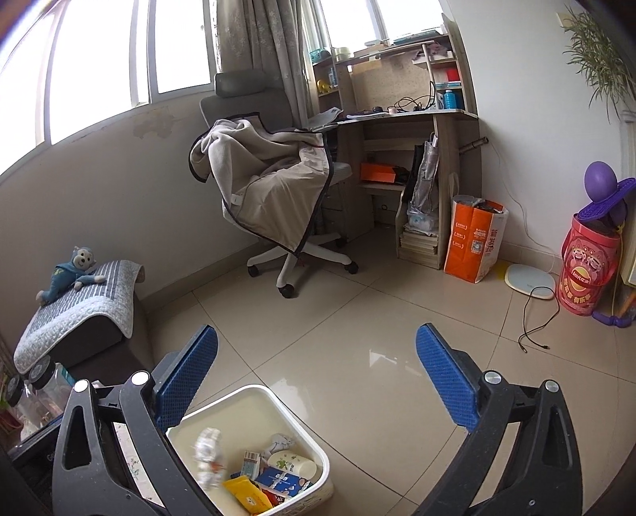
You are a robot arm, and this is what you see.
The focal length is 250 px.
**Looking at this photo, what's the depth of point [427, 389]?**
Looking through the camera, point [427, 389] is about 56.3 cm away.

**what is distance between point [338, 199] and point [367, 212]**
Going straight from point [338, 199] to point [367, 212] covers 25.1 cm.

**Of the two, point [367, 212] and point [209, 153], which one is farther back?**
Of point [367, 212] and point [209, 153], the more distant from the viewpoint is point [367, 212].

